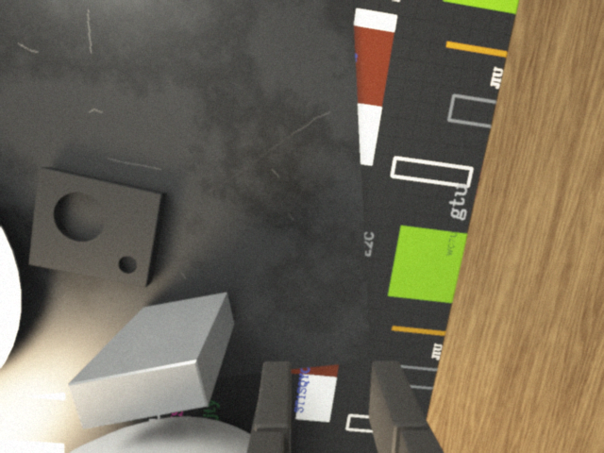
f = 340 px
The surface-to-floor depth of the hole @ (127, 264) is 6 mm.
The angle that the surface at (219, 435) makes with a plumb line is 25 degrees.
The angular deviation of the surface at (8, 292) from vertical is 72 degrees.
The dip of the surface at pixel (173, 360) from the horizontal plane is 89 degrees.
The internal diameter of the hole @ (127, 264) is 12 mm.
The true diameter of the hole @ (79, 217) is 32 mm.
